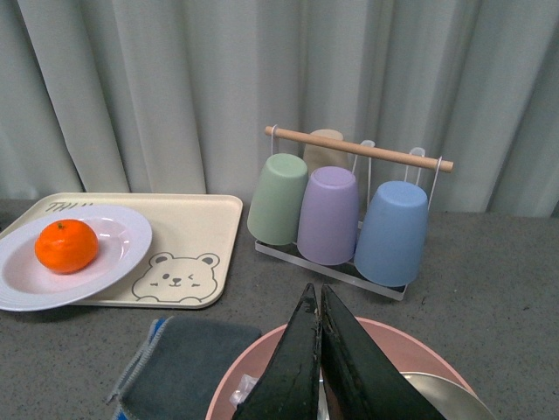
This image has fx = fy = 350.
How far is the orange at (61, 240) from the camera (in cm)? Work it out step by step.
Physical span ≈ 7.4 cm
Edge pixels: (47, 226), (86, 265)
Span in pixels = √((86 - 47)² + (265 - 226)²) = 55 px
Depth = focal length × physical span / span in pixels = 350 × 7.4 / 55 = 47.1 cm
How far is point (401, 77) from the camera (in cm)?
56.3
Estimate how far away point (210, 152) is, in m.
0.63
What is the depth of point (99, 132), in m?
0.59
